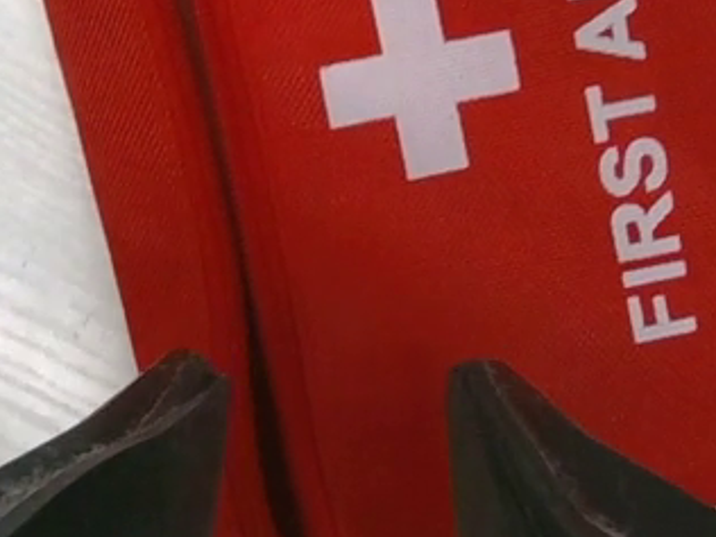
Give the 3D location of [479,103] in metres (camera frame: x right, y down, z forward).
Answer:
(0.022, -0.031, 0.180)

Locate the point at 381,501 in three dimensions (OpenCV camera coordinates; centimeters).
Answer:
(0.5, 4.5, 19.0)

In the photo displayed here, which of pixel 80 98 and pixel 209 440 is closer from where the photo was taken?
pixel 209 440

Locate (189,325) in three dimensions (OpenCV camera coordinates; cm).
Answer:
(-3.3, 1.1, 18.9)

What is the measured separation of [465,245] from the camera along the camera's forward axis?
0.183 m

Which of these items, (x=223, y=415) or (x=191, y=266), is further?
(x=191, y=266)

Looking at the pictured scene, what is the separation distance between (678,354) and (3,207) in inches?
5.36

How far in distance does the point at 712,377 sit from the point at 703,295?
16mm

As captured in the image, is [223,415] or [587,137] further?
[587,137]

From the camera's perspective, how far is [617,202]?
0.602 feet

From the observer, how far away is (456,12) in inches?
7.02

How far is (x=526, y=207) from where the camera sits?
0.599 feet

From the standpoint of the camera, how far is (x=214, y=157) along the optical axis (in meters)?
0.185

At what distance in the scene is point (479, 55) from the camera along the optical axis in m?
0.179

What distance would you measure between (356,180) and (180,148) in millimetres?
34

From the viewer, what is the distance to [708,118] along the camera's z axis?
18.3cm

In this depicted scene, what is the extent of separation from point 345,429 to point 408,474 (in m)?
0.015

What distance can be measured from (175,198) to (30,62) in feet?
0.139

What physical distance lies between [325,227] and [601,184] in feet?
0.172

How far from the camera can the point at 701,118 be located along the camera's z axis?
183mm

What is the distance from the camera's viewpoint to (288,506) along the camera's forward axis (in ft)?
0.636
